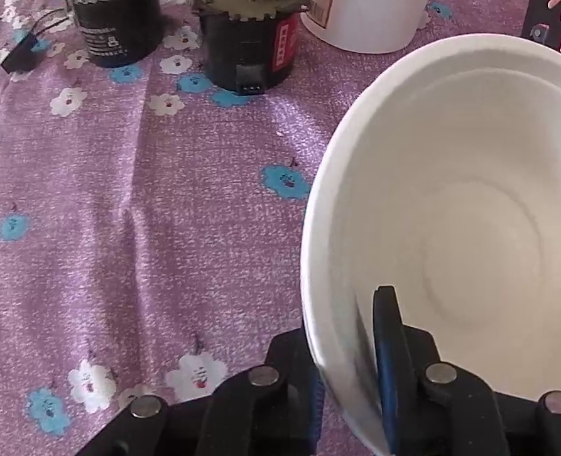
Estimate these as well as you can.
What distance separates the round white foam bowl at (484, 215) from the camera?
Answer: 0.145 m or so.
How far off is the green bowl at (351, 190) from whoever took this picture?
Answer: I can't answer that: there isn't a green bowl in the photo.
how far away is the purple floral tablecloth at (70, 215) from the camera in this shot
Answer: Close to 0.176 m.
